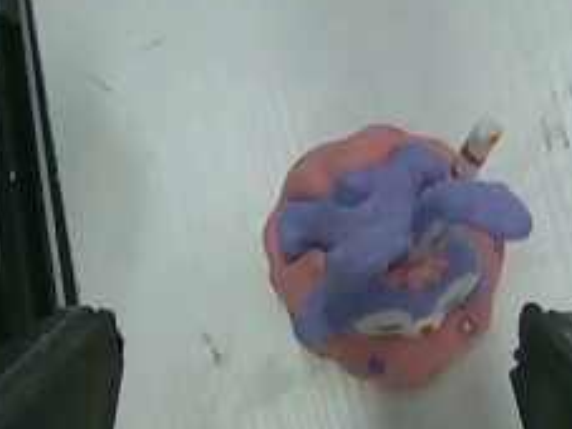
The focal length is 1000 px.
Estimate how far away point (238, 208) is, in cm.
27.2
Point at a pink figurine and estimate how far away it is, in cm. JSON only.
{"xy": [386, 228], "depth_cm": 20.8}
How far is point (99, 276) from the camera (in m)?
0.277
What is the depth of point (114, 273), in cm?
27.6
